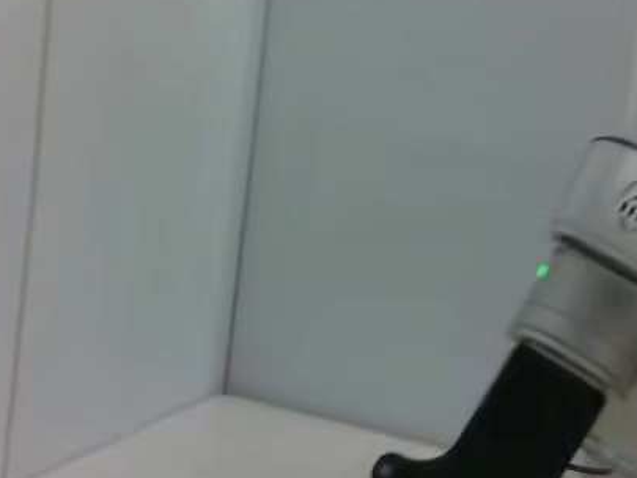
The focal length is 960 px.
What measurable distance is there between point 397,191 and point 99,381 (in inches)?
14.66

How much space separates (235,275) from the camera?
1.082 meters

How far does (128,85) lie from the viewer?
2.642ft

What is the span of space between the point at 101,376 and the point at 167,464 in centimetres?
10.0

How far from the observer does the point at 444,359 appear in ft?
3.354

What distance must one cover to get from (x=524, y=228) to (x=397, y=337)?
0.581ft

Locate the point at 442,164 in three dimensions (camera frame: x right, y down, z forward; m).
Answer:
(0.129, -0.078, 1.004)

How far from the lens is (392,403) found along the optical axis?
1043mm

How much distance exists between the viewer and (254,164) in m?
1.061

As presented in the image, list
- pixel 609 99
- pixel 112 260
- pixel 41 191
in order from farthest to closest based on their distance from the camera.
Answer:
pixel 609 99 > pixel 112 260 > pixel 41 191

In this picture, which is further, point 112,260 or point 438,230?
point 438,230

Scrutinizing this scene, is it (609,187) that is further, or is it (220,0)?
(220,0)

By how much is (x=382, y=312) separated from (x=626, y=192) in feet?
1.803

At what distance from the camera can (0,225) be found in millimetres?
680

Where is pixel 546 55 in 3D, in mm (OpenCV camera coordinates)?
(226, -183, 963)

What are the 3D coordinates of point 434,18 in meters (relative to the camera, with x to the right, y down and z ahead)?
(0.120, -0.228, 0.990)

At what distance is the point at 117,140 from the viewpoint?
80.2 cm

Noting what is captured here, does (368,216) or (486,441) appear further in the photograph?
(368,216)

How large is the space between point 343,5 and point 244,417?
45.2 centimetres

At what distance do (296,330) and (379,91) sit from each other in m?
0.279

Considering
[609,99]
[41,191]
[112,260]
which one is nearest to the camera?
[41,191]

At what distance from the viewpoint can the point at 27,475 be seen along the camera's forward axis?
0.770m

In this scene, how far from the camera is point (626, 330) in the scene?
0.503 metres
